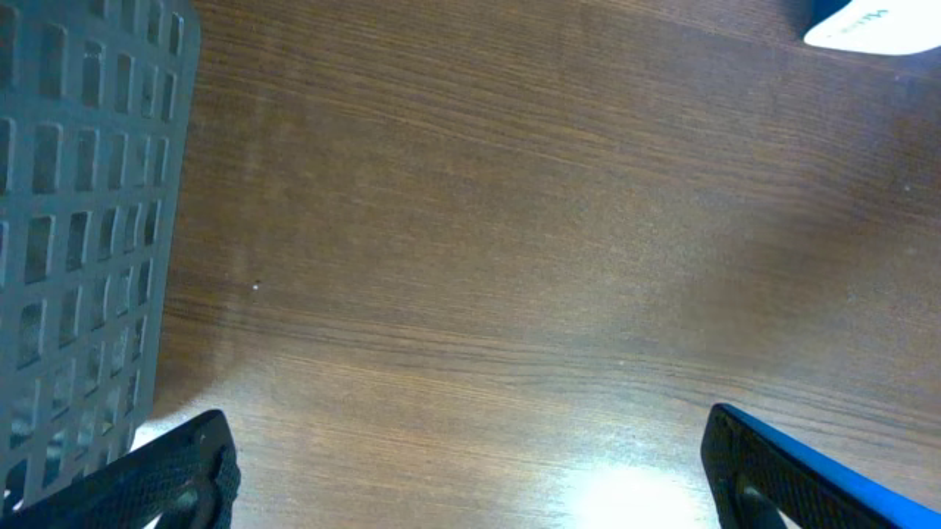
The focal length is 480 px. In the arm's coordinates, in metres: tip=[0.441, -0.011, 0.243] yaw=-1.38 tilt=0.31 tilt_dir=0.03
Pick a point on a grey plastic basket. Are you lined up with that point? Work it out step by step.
Grey plastic basket: pixel (96, 53)
Where the gripper would land: (454, 260)
Offset right in the image ≈ -0.162 m
Offset up in the image ≈ 0.109 m
Image right, in the arm's axes = (cos(yaw), sin(yaw)) = (cos(-1.38), sin(-1.38)) = (0.190, -0.982)
Image up, in the arm's axes = (-sin(yaw), cos(yaw)) = (0.982, 0.190)
Move = offset right · image right + offset up · image up = -0.162 · (0.190, -0.982) + 0.109 · (0.982, 0.190) = (0.076, 0.180) m
New position = tip + move = (0.441, -0.011) + (0.076, 0.180) = (0.517, 0.169) m
Length of the move = √(0.076² + 0.180²) = 0.195 m
Lined up (within 0.02 m)? 0.195 ≥ 0.02, so no
